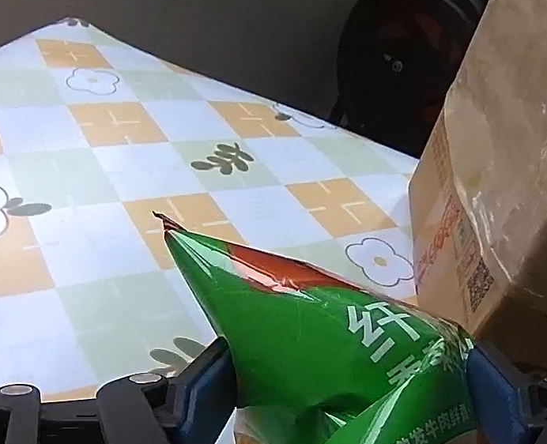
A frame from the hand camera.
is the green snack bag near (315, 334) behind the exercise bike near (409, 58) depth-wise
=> Nope
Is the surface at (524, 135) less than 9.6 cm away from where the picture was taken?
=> Nope
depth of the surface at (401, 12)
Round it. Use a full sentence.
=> The distance from the camera to the surface at (401, 12) is 130 cm.
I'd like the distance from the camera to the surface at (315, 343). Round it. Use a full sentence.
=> The scene depth at the surface at (315, 343) is 13 cm.
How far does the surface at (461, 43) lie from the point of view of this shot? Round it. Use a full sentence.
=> From where the picture was taken, the surface at (461, 43) is about 118 cm away.
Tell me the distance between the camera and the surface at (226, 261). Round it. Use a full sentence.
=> From the look of it, the surface at (226, 261) is 14 cm from the camera.
